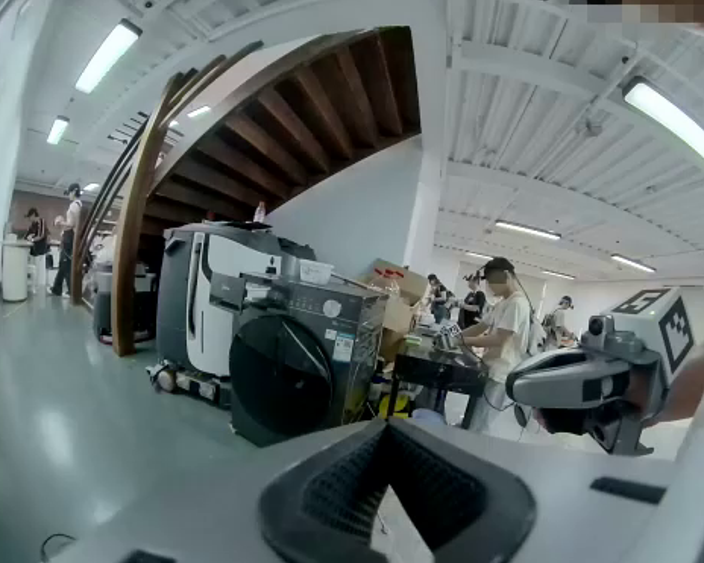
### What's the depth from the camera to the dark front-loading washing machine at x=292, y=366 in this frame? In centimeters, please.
82.2 centimeters

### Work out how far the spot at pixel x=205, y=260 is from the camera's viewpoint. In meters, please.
1.184 meters

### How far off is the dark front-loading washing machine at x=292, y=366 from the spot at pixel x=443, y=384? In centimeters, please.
76.1 centimeters

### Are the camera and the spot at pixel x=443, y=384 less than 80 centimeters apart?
No

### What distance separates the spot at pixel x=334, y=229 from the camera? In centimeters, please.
238.3 centimeters

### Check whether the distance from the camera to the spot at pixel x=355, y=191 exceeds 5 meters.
No

